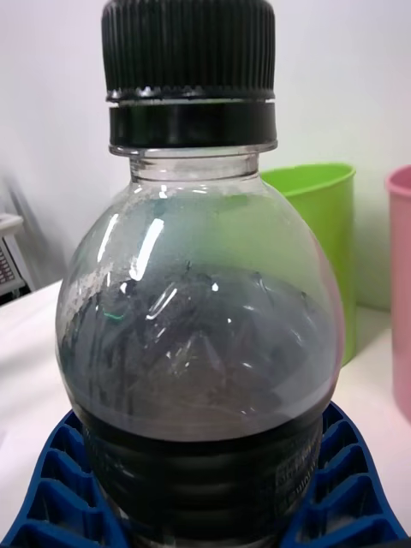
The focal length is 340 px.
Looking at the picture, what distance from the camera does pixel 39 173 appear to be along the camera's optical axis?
4.577ft

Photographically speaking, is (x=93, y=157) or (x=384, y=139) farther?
(x=93, y=157)

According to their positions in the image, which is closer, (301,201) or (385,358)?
(301,201)

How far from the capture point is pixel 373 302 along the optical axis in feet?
1.622

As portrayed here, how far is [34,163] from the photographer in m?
1.392

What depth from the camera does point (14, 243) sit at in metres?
2.494

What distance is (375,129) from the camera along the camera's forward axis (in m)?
0.389

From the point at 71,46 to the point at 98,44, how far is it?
13.8cm

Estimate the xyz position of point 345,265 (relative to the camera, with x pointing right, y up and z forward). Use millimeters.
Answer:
(152, 12, 355)

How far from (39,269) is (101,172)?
1.484m

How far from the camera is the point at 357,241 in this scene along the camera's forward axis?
466 millimetres

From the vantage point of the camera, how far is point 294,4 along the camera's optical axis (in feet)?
1.302

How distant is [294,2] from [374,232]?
296 millimetres

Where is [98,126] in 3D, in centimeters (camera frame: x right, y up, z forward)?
(-26.9, 39.2, 87.2)

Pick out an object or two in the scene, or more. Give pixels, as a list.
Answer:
- bottle (196,325)

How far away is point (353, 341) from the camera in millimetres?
406

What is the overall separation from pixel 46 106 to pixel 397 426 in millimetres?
1220

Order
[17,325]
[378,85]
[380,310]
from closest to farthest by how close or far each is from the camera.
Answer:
[378,85]
[380,310]
[17,325]
